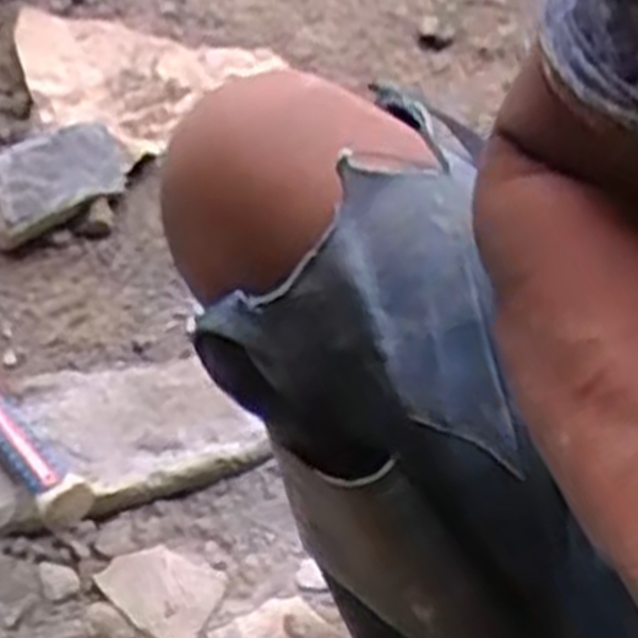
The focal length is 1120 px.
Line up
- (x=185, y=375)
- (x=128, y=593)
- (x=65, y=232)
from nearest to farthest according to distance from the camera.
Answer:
(x=128, y=593) < (x=185, y=375) < (x=65, y=232)

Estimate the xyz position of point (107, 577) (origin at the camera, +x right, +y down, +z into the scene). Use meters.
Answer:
(-0.158, 0.194, 0.813)

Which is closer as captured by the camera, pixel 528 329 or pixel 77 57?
pixel 528 329

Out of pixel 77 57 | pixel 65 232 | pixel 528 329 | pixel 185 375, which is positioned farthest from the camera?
pixel 77 57

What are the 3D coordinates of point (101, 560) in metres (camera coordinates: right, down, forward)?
(-0.164, 0.183, 0.824)

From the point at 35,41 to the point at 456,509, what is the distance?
85.2 cm

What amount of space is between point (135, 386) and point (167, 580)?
0.560 feet

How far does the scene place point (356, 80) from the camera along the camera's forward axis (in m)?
1.282

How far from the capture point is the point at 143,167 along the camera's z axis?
1140 millimetres

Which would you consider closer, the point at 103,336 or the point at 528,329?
the point at 528,329

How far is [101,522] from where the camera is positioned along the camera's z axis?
2.744 ft

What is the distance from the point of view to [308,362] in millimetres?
524

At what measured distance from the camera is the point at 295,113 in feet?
1.780

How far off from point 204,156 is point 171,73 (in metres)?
0.725

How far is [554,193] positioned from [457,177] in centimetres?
19.6

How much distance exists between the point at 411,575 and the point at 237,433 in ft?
1.085

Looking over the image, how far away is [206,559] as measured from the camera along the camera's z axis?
84.7 cm

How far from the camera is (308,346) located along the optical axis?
1.697 ft

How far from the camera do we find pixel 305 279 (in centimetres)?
50.1

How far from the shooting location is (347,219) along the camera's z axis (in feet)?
1.669

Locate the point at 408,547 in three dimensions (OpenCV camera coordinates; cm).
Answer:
(4.5, 11.5, 56.1)

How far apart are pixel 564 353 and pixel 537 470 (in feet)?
0.661
